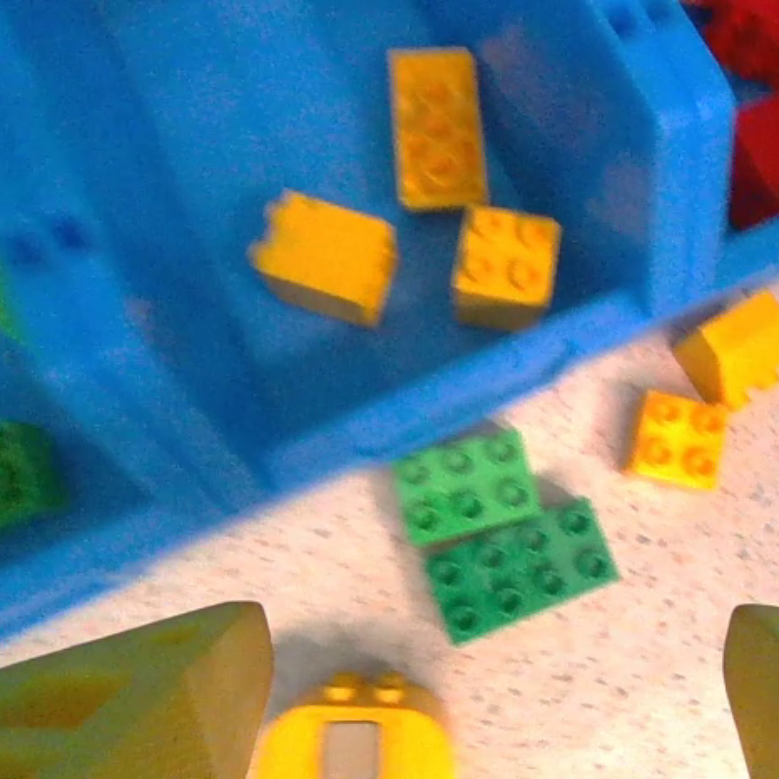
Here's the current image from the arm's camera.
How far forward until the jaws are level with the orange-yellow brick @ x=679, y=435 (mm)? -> About 142 mm
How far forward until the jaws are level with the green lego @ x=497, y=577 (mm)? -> About 107 mm
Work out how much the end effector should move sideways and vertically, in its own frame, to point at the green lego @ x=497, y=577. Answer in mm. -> 1 mm right, then 85 mm down
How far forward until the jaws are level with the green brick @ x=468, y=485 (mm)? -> About 125 mm
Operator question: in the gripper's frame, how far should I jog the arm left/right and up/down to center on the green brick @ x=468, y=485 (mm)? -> 9 mm left, then 59 mm down
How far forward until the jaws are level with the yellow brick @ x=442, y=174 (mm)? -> About 192 mm
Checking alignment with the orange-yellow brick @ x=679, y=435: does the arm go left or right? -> Right
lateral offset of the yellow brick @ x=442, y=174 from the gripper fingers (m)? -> 0.021 m left
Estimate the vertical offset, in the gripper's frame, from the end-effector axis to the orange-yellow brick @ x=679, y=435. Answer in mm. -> 48 mm down
